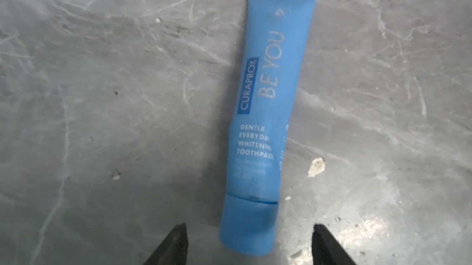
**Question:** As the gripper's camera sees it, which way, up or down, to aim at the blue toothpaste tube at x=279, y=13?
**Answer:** up

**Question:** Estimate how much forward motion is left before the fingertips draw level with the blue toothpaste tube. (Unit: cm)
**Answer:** around 8.7 cm

